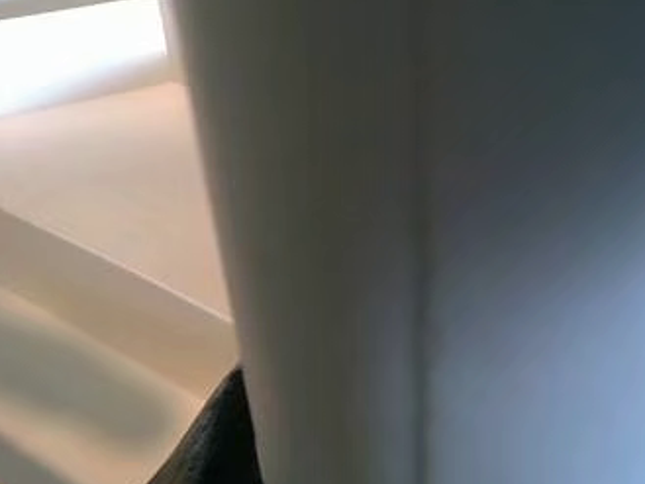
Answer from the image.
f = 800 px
Question: Tell me how far into the scene the spot at pixel (18, 310) sits, measured from the camera.
Answer: Approximately 218 millimeters

Question: How far into the scene is the spot at pixel (44, 59), counting from the camera?
Answer: Approximately 257 millimeters

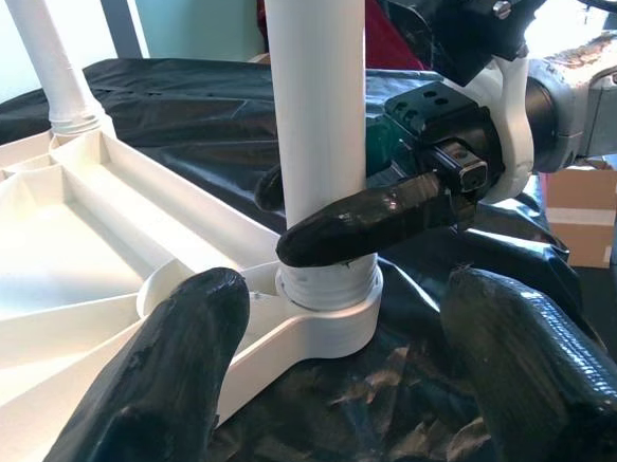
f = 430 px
Question: Tell me how far into the scene the spot at pixel (411, 282) sits, measured from the camera.
Answer: Approximately 231 millimeters

Question: How far into the scene is the spot at pixel (297, 348), counting from the camera?
Answer: Approximately 192 millimeters

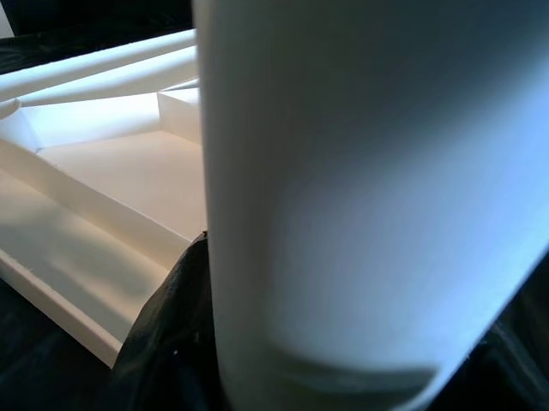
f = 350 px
Question: Tell me how far into the scene the spot at pixel (43, 283) sits, measured from the camera.
Answer: Approximately 147 millimeters

Question: How far into the scene is the spot at pixel (449, 166), counting from the camera?
Answer: Approximately 45 millimeters

